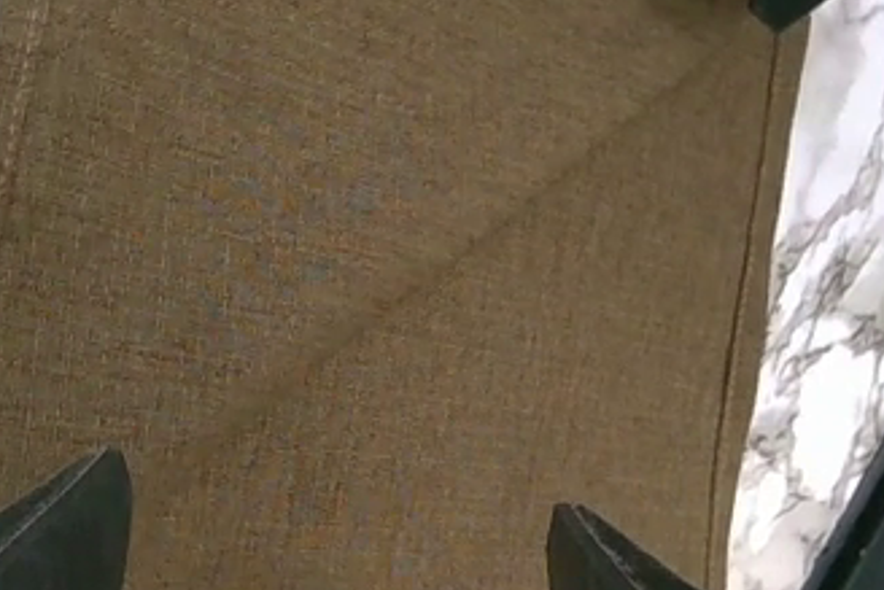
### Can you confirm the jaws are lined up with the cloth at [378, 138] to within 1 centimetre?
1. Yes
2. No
2.

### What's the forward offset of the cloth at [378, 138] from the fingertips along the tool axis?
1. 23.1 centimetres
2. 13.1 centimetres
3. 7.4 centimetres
2.

